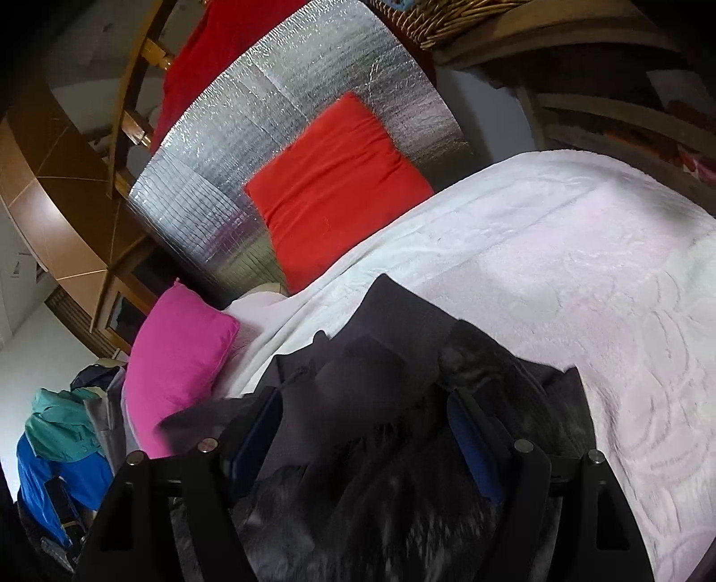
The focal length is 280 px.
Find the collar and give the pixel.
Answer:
[394, 340]

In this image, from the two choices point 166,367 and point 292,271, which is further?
point 292,271

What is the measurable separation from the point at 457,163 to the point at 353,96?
34.4 centimetres

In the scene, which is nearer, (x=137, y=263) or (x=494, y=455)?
(x=494, y=455)

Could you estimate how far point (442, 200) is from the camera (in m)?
0.424

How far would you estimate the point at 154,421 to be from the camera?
0.373 meters

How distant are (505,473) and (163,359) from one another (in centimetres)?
54.5

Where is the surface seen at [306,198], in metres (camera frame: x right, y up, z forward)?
(-0.132, 0.273, 0.594)

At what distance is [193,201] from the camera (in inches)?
27.99

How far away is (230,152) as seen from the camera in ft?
2.066

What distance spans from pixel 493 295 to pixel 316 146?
1.864 feet

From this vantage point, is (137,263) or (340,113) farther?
(137,263)

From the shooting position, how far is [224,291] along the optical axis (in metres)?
0.967

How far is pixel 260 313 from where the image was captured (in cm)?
53.2

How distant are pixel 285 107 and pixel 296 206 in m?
0.302

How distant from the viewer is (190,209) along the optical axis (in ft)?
2.390

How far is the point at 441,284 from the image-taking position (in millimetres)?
296

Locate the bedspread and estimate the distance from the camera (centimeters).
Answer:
[582,291], 17.7 centimeters

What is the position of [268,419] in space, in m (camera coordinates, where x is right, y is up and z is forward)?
(-0.036, -0.039, 0.094)
